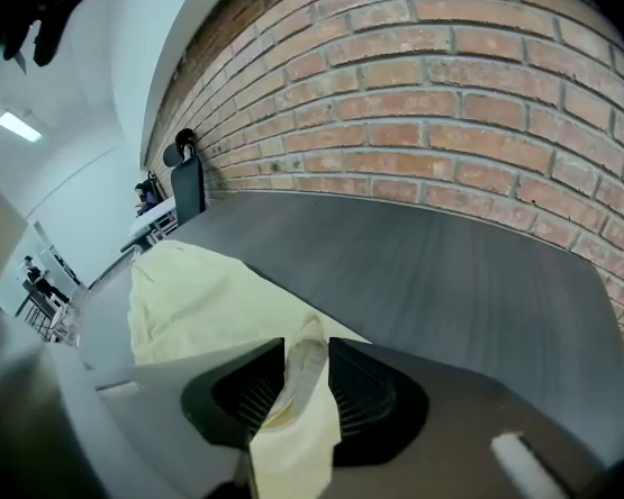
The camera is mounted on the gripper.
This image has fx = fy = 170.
Ranking pixel <210, 119> and pixel <367, 266> by depth, the farther comes out as pixel <210, 119>.
Of pixel <466, 253> and pixel <213, 262>, the camera is closer to pixel <466, 253>.
The Euclidean distance from pixel <367, 266> to pixel <466, 253> measures 16.3 centimeters.
The straight-line distance between pixel <324, 254> and pixel <213, 262> is 22.7 centimeters.
Looking at pixel <156, 260> and pixel <410, 315>, what sits nearer the lens is pixel <410, 315>.
